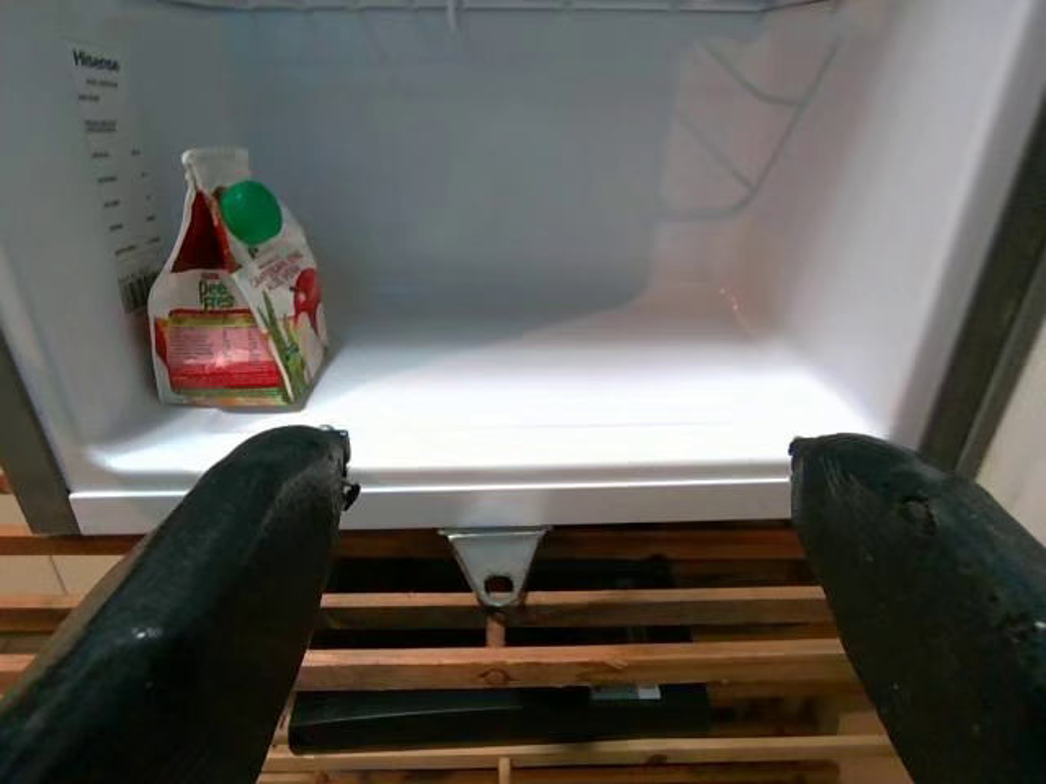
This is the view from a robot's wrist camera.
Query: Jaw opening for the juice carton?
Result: 81 millimetres.
